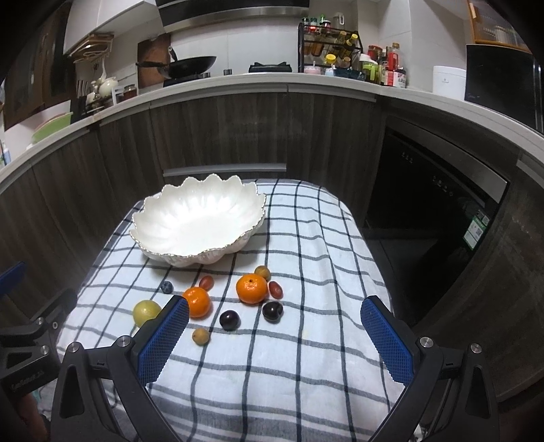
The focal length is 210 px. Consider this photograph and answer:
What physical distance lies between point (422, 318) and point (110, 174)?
60.16 inches

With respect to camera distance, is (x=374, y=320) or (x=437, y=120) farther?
(x=437, y=120)

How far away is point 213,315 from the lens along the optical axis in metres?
0.28

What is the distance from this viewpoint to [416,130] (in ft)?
1.59

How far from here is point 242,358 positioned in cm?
23.3

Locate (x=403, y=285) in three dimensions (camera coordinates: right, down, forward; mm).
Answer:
(460, 184, 637)

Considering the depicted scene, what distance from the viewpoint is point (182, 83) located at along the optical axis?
60.0 centimetres

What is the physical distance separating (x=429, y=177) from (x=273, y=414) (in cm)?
64.3

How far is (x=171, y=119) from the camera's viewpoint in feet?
2.35

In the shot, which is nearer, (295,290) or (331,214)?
(295,290)

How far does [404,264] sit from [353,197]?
16.90 inches

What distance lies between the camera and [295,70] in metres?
1.01

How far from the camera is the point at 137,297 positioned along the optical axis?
0.30m

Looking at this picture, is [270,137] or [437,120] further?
[270,137]

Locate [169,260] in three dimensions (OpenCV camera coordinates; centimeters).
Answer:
(-16.6, 4.1, 29.8)

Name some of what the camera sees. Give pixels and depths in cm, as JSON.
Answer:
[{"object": "blue-and-white checked cloth", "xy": [289, 367], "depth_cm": 22.2}, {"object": "black wok", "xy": [190, 66], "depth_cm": 72.4}, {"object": "small tan round fruit", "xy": [201, 336], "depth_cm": 24.1}, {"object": "pale countertop", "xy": [237, 80], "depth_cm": 61.1}]

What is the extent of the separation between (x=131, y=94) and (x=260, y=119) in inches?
42.64

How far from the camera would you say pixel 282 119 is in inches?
28.96
